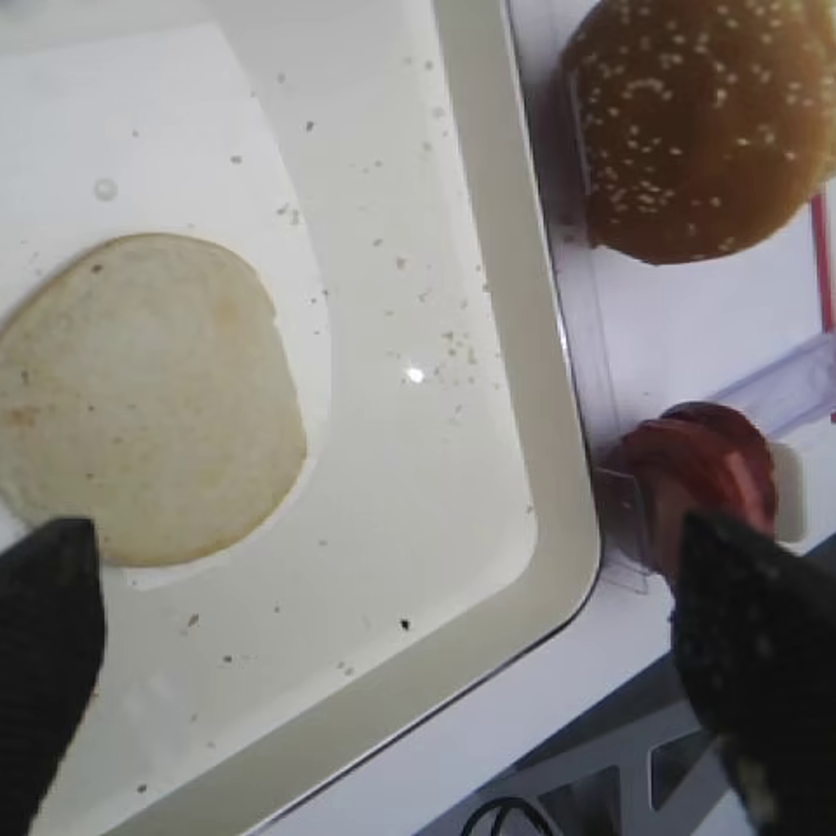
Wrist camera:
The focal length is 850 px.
> How far left/right must the TCP travel to sit in line with the tray at (13, 134) (centimetres)? Count right as positive.
-9.1
> How far past the fingertips, in the pointing direction, is the tray at (13, 134) (centimetres)?
11.7
